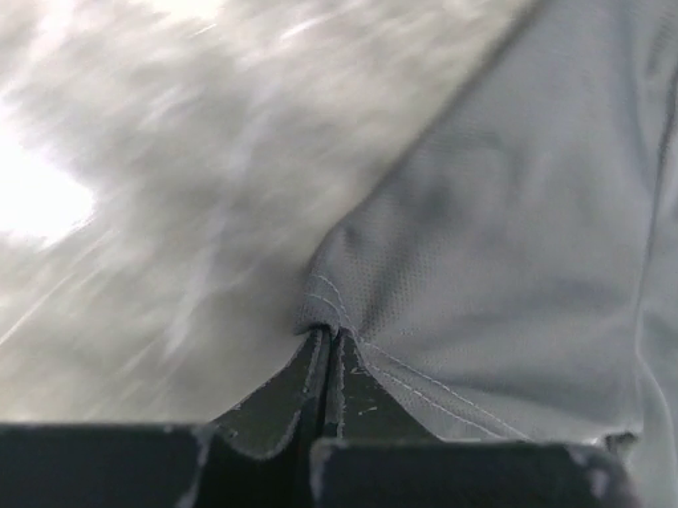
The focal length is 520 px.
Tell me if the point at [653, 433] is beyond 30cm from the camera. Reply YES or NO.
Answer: NO.
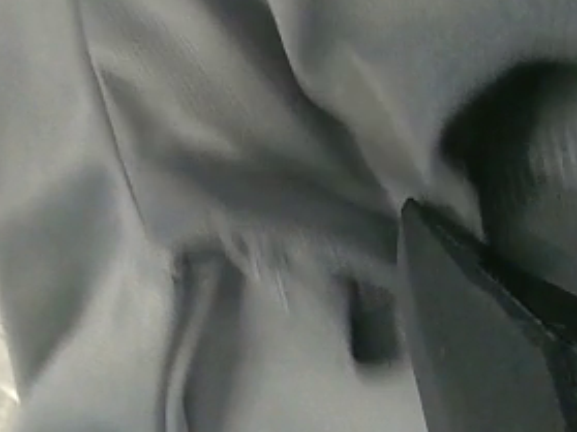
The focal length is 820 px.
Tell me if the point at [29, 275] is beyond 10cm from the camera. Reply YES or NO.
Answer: YES.
